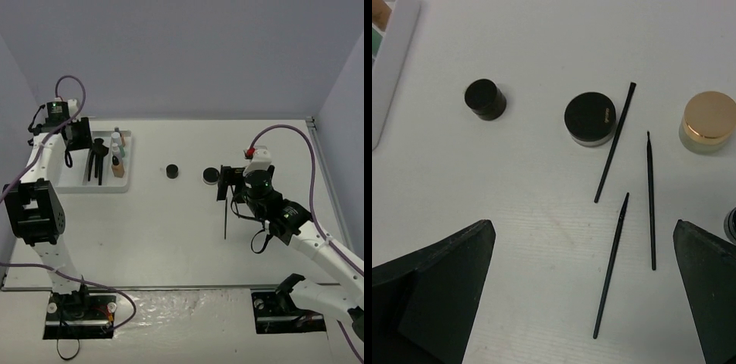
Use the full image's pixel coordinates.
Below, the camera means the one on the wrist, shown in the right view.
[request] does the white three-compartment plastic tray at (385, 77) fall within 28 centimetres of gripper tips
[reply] nope
